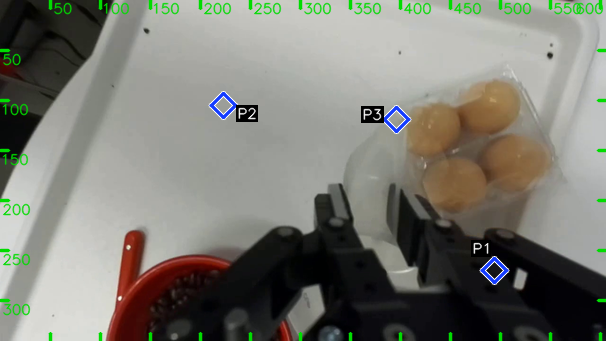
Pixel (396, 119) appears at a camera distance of 13.2 in.
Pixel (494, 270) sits 3.8 in from the camera.
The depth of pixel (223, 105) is 14.4 in.
